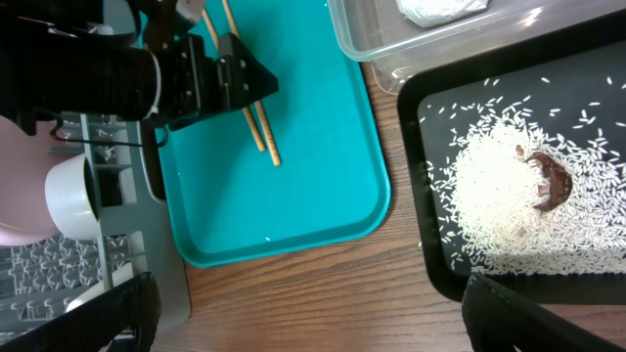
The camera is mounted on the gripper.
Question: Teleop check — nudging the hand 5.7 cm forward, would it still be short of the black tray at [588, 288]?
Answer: yes

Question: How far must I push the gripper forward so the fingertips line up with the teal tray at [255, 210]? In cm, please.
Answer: 26.1

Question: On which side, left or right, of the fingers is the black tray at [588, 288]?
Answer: right

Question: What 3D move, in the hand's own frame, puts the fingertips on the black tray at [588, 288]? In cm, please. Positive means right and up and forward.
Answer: 20.5, -10.3, 10.7

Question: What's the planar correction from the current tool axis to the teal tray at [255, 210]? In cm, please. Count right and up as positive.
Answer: -6.8, -12.9

